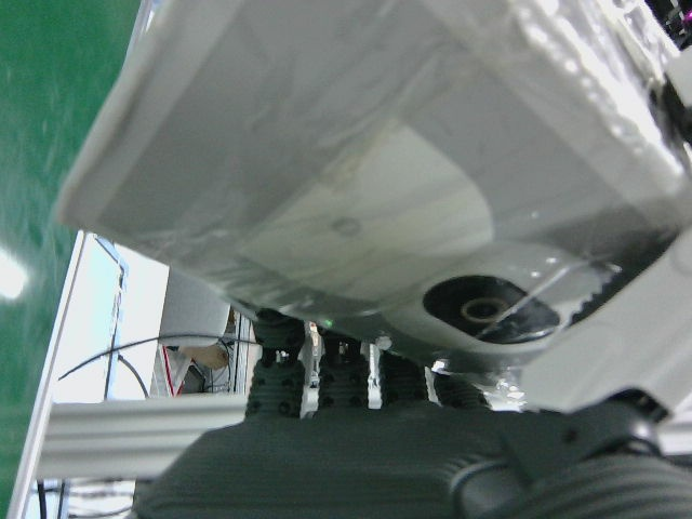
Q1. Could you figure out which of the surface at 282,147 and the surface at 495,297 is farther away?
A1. The surface at 495,297 is more distant.

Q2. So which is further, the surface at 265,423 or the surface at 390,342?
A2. Probably the surface at 390,342.

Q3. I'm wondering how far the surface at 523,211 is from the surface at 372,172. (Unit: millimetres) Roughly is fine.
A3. Straight line: 26 millimeters.

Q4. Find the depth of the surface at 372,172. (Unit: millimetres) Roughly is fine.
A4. Its depth is about 79 millimeters.

